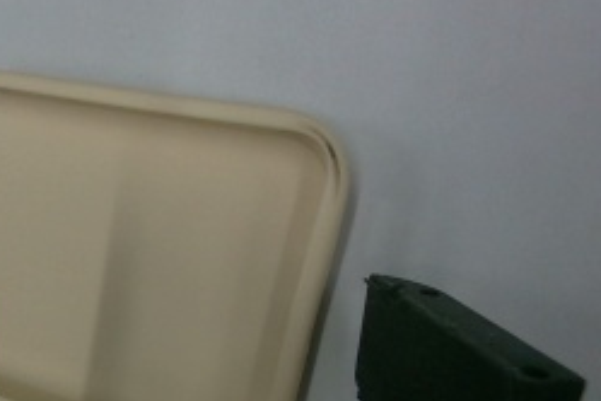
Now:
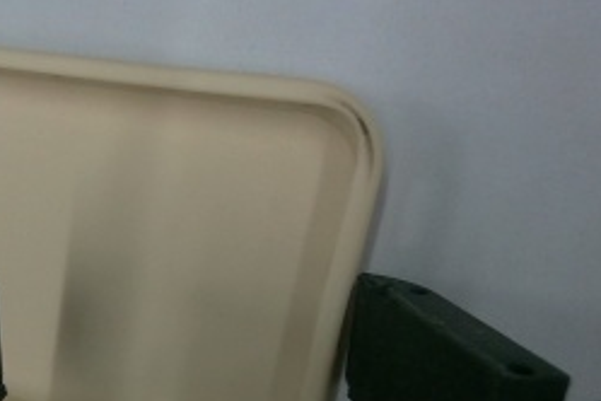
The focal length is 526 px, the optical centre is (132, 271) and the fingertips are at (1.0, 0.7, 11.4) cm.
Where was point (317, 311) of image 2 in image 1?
[290, 311]
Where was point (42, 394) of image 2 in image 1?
[51, 383]
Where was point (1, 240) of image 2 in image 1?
[15, 243]
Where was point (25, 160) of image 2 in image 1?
[39, 173]
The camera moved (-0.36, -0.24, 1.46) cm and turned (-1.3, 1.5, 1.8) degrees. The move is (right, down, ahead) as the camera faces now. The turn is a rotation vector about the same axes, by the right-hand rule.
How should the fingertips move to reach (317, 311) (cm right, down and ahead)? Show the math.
In image 1: (290, 311)
Lens distortion: small
Corrected for the turn = (290, 311) rotated by (1.3, -1.5, -1.8) degrees = (276, 294)
Disparity in x = 276 - 317 = -41 px
Pixels from centre = 276 - 132 = 144 px
Depth = (focal length * move right - pixels from centre * move ahead) / disparity = (526 * (-0.36) - 144 * 1.46) / (-41) = (-189.36 - 210.24) / (-41) = -399.6 / (-41) = 9.7 cm
Right of the camera = (x - centre x) * depth / focal length = (317 - 132) * 9.7 / 526 = 3.4 cm
Down from the camera = (y - centre y) * depth / focal length = (311 - 271) * 9.7 / 526 = 0.7 cm
Offset = (right, down, depth) - fingertips = (3.4, 0.7, 9.7) - (1.0, 0.7, 11.4) = (2.4, 0.0, -1.7) cm
If I closed now, would that point be between the fingertips? maybe
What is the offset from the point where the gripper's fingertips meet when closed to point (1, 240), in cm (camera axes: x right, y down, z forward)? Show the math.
In image 1: (15, 243)
Lens distortion: small
Corrected for the turn = (15, 243) rotated by (1.3, -1.5, -1.8) degrees = (-1, 235)
Disparity in y = 235 - 240 = -5 px, too small to triangulate
Depth: about 12.3 cm
Right of the camera = (x - centre x) * depth / focal length = (1 - 132) * 12.3 / 526 = -3.1 cm
Down from the camera = (y - centre y) * depth / focal length = (240 - 271) * 12.3 / 526 = -0.7 cm
Offset = (right, down, depth) - fingertips = (-3.1, -0.7, 12.3) - (1.0, 0.7, 11.4) = (-4.1, -1.4, 0.9) cm
If I closed now, would that point be between the fingertips? maybe
